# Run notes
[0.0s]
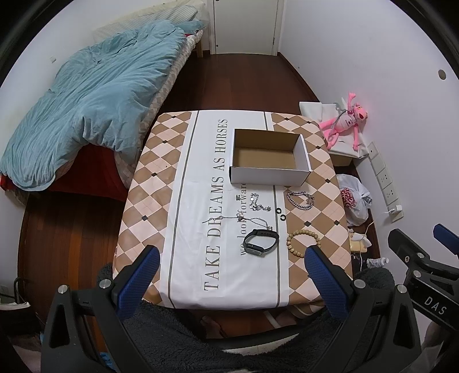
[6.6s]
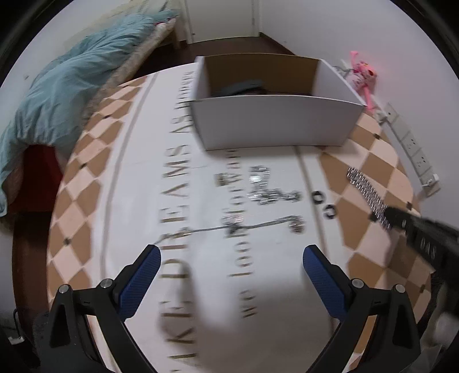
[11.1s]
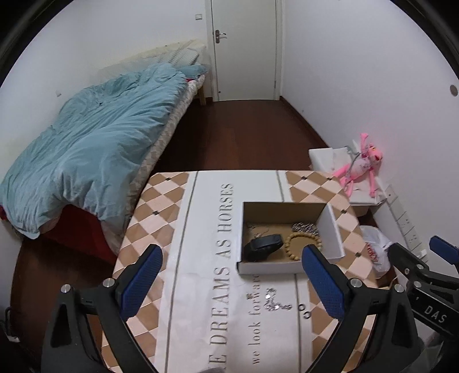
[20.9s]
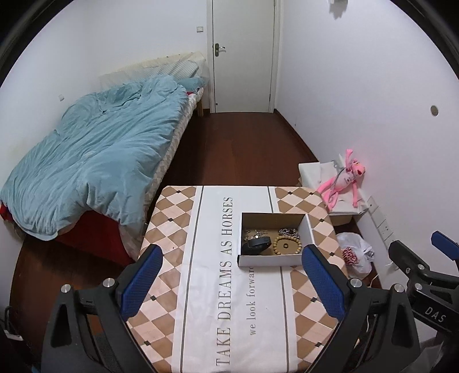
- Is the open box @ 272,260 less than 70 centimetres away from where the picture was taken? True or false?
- true
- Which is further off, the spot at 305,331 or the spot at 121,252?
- the spot at 121,252
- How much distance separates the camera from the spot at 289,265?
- 40.4 centimetres
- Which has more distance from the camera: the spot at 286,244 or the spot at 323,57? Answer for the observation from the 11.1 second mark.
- the spot at 323,57
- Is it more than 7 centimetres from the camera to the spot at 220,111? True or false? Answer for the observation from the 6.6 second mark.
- true
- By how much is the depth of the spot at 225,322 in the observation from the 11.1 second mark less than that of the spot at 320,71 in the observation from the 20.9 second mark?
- 79.2 centimetres
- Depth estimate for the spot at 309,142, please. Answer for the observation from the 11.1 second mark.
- 142.4 centimetres
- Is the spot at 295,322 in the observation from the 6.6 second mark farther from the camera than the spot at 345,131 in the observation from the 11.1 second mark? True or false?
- false
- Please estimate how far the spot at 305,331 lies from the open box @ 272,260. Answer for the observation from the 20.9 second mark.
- 19.8 centimetres
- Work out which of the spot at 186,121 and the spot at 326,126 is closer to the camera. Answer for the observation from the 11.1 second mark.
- the spot at 326,126
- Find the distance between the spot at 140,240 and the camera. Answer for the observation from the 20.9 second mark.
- 52.1 centimetres
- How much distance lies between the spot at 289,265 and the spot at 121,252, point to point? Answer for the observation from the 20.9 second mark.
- 58.6 centimetres
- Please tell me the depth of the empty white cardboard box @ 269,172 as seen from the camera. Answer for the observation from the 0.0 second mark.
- 37.5 centimetres
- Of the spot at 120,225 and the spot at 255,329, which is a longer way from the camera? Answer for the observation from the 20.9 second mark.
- the spot at 120,225
